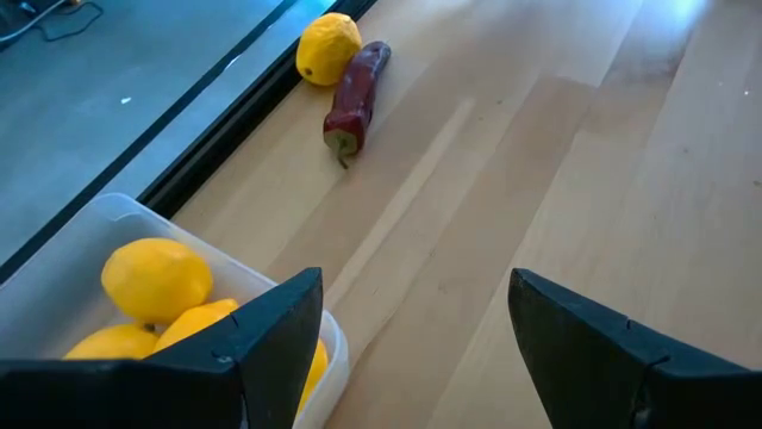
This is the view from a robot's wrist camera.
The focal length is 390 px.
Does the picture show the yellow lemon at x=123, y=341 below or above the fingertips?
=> below
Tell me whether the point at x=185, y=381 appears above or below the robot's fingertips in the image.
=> below
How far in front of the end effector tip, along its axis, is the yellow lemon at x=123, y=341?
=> 7.8 centimeters
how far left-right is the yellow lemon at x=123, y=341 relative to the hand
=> left 15.5 centimeters
